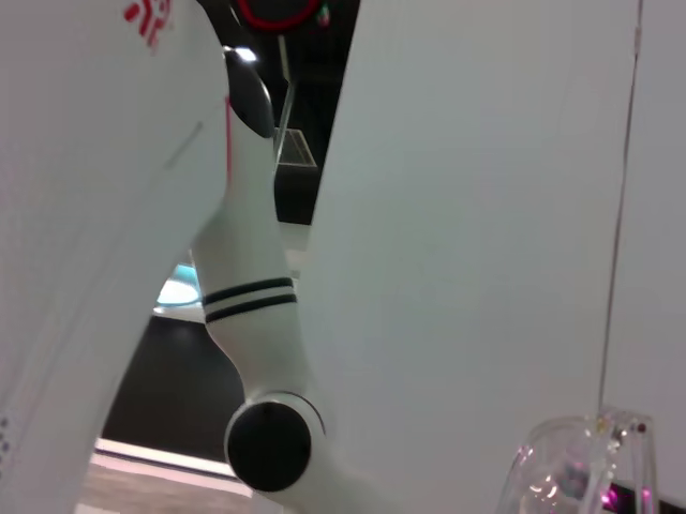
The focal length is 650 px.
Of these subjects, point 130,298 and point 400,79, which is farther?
point 400,79

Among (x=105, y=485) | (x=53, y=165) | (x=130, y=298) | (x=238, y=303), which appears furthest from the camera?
(x=105, y=485)

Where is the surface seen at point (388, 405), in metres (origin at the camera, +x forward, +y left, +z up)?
(0.715, -0.042, -0.162)

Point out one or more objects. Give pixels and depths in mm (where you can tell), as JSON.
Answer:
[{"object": "glasses", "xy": [578, 471]}, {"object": "white robot limb", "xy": [252, 322], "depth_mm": 440}]

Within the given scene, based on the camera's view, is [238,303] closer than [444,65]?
Yes

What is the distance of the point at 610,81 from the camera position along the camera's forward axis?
0.790m

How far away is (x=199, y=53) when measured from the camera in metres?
0.310

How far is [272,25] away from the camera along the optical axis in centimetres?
31.0

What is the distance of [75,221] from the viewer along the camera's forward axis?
0.238m

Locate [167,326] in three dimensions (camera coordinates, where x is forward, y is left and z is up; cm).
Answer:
(531.9, 148.9, -55.1)

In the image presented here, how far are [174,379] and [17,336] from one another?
5230mm

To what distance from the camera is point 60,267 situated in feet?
0.775

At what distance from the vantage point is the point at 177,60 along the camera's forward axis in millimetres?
287

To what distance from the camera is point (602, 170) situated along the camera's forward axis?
755 millimetres

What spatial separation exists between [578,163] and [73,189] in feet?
2.133

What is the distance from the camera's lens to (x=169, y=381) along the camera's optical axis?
520.0cm

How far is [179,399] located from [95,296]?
5.168 metres

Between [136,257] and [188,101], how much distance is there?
79mm
